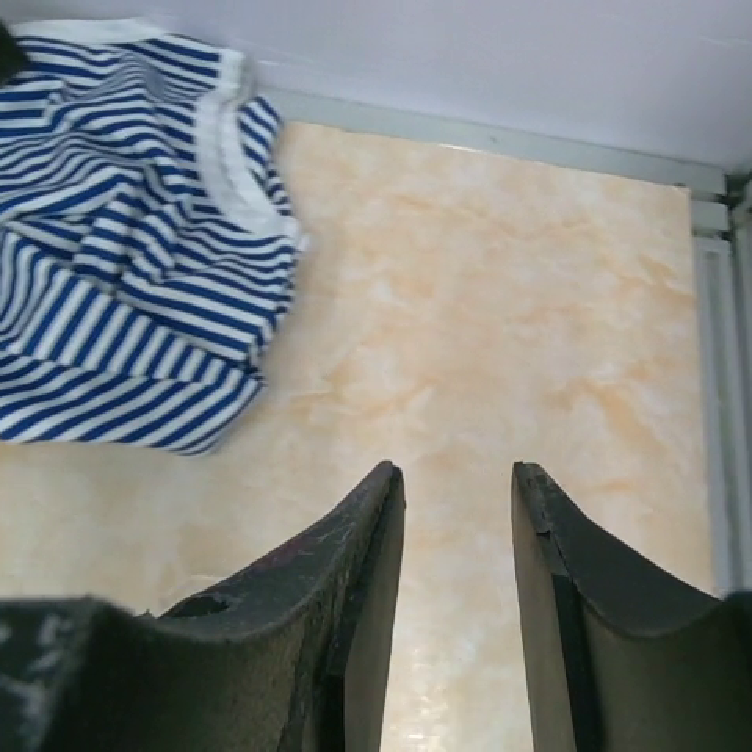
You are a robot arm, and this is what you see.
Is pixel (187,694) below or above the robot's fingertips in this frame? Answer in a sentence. Pixel (187,694) appears below the robot's fingertips in the frame.
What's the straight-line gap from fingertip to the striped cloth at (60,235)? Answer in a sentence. The distance separating the striped cloth at (60,235) from the fingertips is 27.0 cm.
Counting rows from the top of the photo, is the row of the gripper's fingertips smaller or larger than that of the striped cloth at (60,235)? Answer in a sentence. The row number is larger for the gripper's fingertips.
